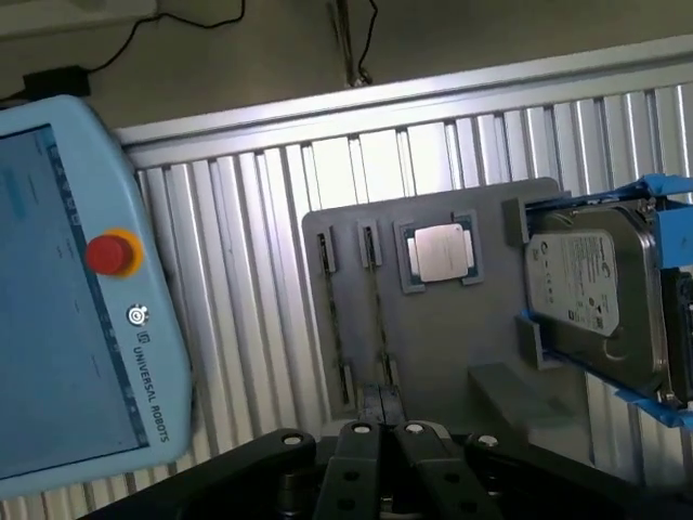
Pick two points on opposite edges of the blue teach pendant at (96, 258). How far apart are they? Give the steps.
Actual size: about 28.8 cm
Edges: (96, 116), (96, 479)
Apparent size = 479 - 116 = 363 px
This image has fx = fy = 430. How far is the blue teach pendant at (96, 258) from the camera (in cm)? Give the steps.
Depth = focal length * actual size / apparent size = 430 * 28.8 / 363 = 34.1 cm
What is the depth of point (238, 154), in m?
0.359
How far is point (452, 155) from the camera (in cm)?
35.0
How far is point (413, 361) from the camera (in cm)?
35.0
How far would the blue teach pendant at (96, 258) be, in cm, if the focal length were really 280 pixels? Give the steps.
Depth = focal length * actual size / apparent size = 280 * 28.8 / 363 = 22.2 cm
